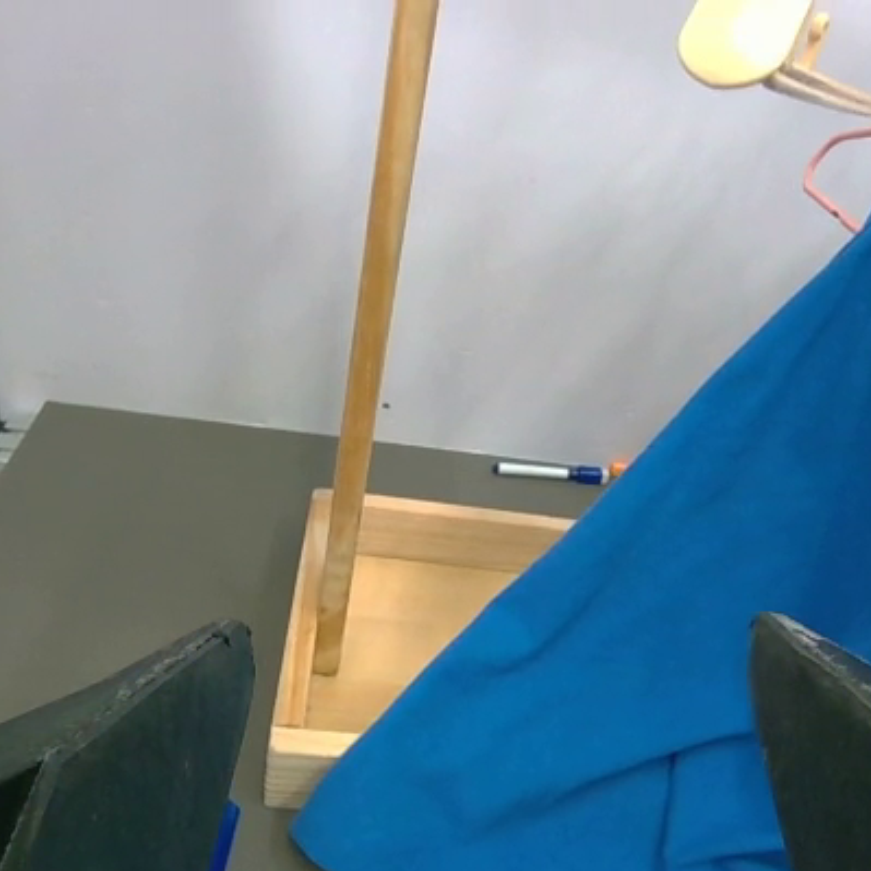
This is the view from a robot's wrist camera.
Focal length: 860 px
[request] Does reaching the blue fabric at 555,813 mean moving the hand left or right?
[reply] right
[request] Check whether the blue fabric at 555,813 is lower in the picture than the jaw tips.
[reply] yes
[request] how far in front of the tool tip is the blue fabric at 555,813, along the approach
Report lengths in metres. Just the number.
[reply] 0.084
